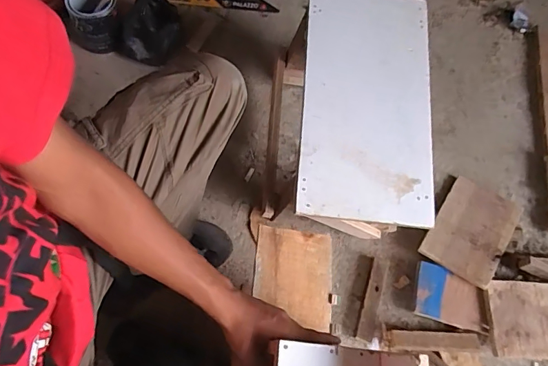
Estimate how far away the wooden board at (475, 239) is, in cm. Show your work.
Endpoints: (496, 193), (453, 274)
Real size ≈ 19.2 cm
Apparent size = sqrt((496 - 453)^2 + (274 - 193)^2) = 92 px
Focal length ≈ 430 px
Depth = focal length * real size / apparent size = 430 * 19.2 / 92 = 89.7 cm
